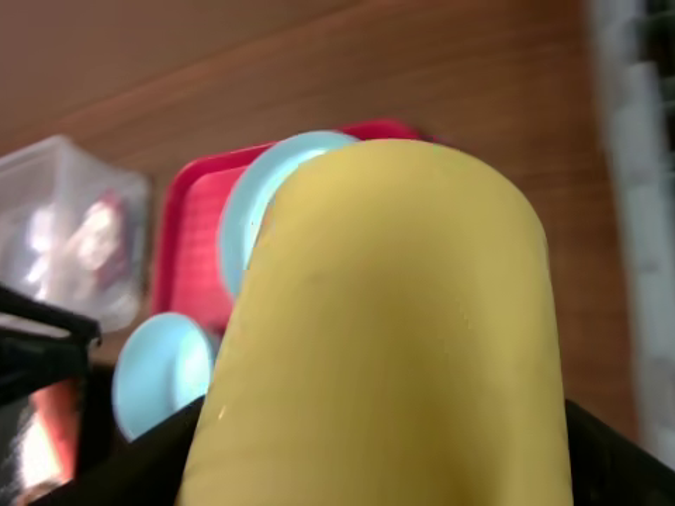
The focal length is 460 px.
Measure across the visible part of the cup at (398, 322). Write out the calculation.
Real span ≈ 5.9 cm
Edges: (229, 322), (556, 322)
Span in pixels = 556 - 229 = 327 px
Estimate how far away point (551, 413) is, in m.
0.075
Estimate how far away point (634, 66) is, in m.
0.244
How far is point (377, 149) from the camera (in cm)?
9.1
